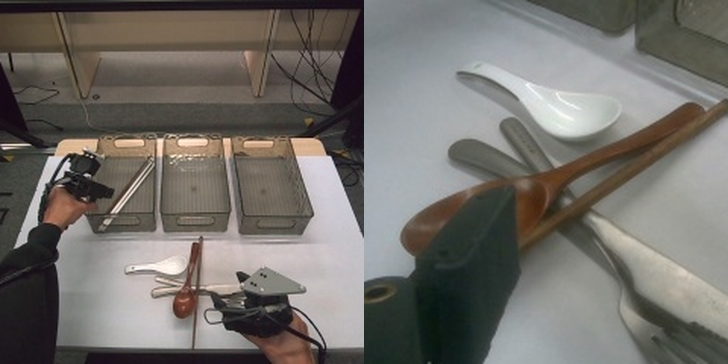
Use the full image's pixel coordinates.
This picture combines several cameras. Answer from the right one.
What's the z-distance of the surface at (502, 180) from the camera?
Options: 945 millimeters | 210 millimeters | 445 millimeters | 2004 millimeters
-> 210 millimeters
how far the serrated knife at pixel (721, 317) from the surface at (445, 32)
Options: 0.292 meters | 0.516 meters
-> 0.292 meters
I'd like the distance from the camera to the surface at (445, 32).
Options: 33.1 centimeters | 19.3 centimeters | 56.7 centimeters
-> 33.1 centimeters
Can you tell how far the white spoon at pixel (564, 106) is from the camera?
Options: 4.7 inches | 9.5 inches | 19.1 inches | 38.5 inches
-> 9.5 inches
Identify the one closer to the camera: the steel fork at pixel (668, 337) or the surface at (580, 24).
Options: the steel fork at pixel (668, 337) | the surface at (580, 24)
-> the steel fork at pixel (668, 337)
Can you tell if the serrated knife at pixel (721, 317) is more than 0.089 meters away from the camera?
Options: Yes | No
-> Yes
